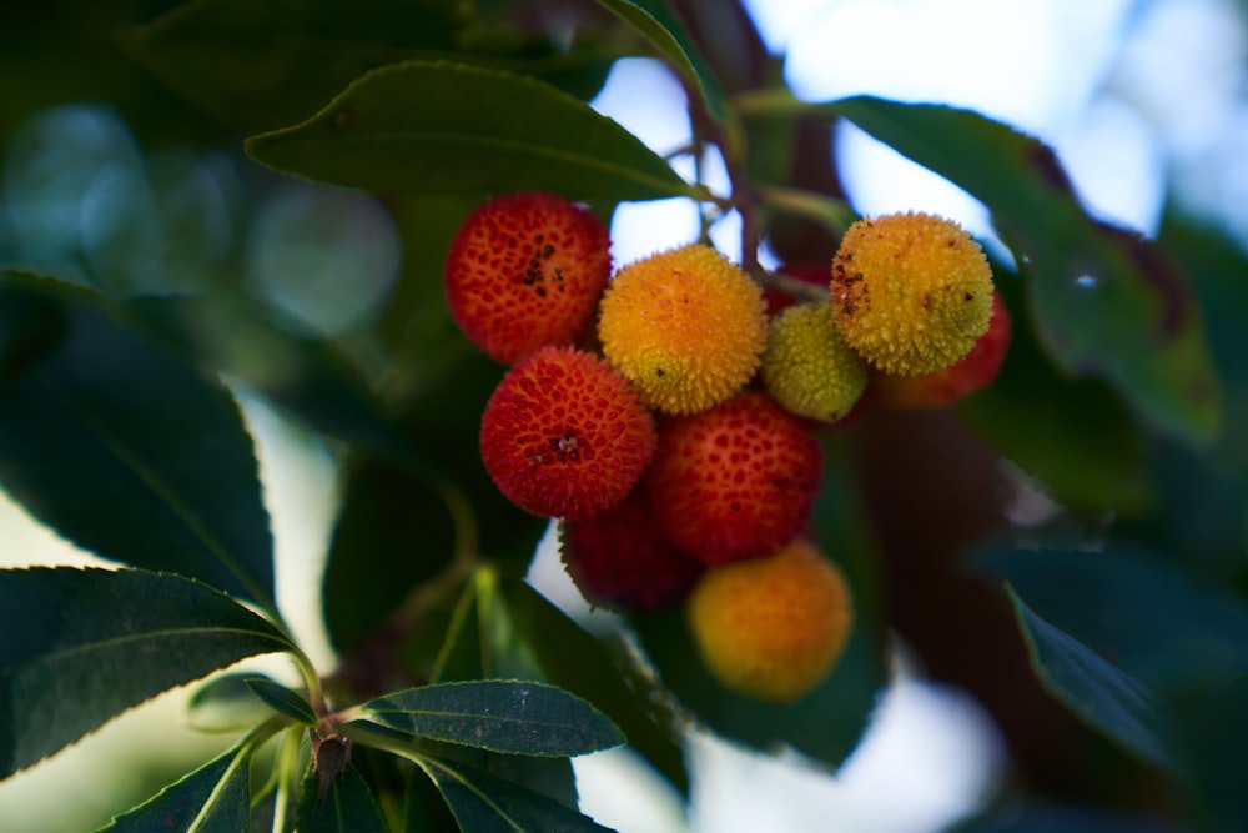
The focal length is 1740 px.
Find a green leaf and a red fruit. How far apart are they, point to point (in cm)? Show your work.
Green leaf: at (468, 140), depth ≈ 21.6 cm
Red fruit: at (565, 435), depth ≈ 19.9 cm
Gap across the image ≈ 3.9 cm
Depth gap = 21.6 - 19.9 = 1.7 cm
Distance = √(gap across the image² + depth gap²) = √(3.9² + 1.7²) = 4.3 cm
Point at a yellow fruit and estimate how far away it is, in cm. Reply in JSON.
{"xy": [683, 327], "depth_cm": 20.1}
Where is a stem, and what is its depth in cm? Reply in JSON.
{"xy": [809, 206], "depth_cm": 23.5}
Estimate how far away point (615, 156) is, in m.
0.22
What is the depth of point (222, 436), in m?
0.24
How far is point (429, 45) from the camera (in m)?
0.24
